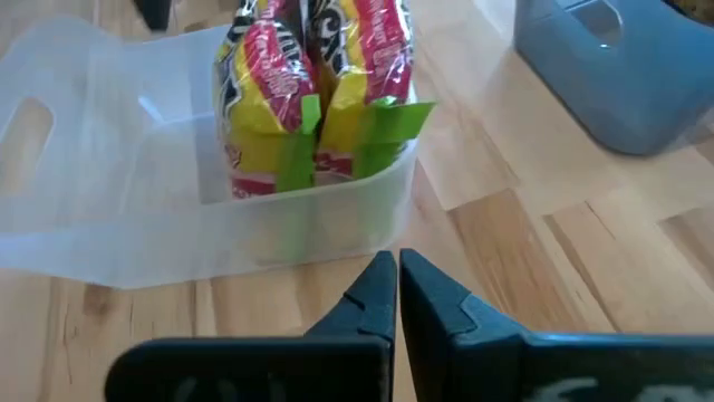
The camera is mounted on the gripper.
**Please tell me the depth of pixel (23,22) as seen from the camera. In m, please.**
0.359 m

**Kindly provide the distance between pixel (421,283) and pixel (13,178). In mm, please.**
320 mm

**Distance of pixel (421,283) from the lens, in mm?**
80 mm

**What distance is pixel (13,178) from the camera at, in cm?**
25.7 cm

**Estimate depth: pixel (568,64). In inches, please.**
7.6 in

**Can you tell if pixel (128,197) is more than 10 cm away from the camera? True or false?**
true

